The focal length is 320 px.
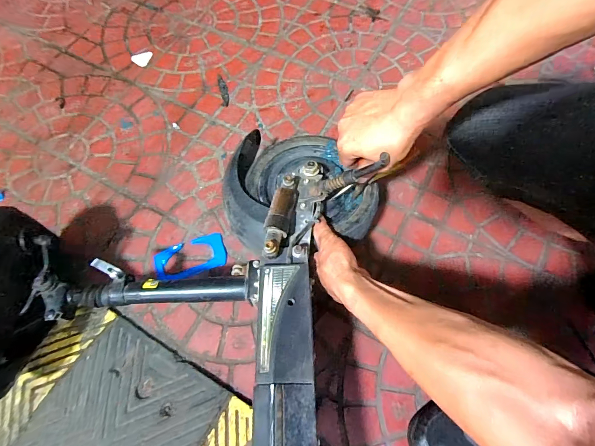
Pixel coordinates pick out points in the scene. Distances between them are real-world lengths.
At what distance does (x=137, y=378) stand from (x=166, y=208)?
1.053 ft

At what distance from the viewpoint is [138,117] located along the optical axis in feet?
2.54

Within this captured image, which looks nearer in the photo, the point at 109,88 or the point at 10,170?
the point at 10,170

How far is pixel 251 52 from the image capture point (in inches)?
33.32

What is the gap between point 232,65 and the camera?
83.0 centimetres

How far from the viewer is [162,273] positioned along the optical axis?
621 millimetres

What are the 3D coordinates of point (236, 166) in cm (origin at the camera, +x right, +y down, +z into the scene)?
(-10.6, -9.8, 55.9)

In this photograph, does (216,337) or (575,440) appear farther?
(216,337)

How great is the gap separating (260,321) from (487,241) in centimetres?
48.0

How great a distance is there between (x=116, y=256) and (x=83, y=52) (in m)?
0.61

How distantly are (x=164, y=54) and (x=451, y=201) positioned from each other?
80.1 centimetres

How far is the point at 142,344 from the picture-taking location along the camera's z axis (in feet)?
1.84

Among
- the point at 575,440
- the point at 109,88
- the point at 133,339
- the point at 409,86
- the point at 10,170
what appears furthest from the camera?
the point at 109,88

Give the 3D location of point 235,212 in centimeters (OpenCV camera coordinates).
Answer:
(-9.9, -1.6, 51.3)

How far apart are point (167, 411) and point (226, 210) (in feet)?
1.09

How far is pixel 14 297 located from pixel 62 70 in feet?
2.18

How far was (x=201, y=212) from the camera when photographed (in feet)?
2.19

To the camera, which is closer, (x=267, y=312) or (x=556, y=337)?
(x=267, y=312)

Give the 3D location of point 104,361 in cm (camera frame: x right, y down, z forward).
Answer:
(-32.4, 23.3, 54.0)

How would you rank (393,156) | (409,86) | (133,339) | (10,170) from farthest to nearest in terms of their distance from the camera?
(10,170) > (133,339) > (393,156) > (409,86)

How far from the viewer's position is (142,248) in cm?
64.3

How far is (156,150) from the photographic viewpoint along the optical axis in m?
0.74

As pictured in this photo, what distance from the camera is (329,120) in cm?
74.3
